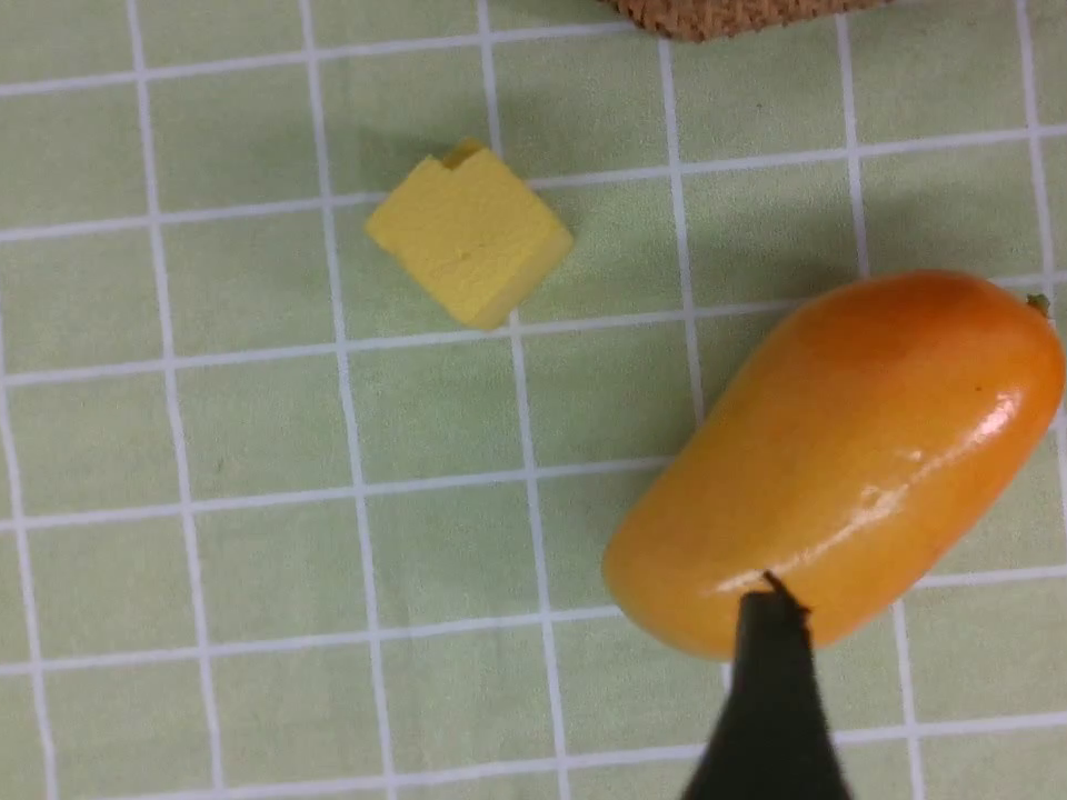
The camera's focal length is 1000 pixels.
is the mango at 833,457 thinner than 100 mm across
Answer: yes
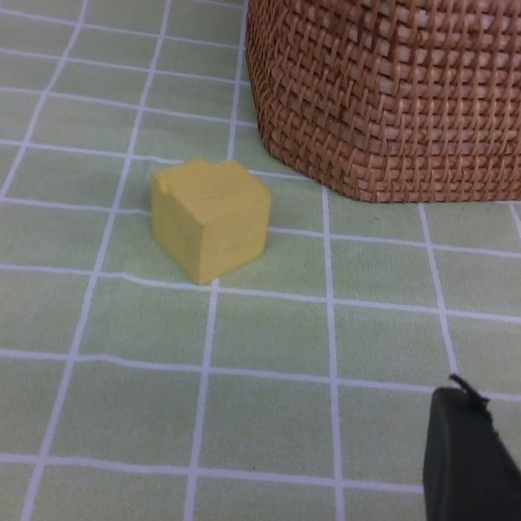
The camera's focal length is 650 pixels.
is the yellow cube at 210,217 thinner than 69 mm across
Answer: yes
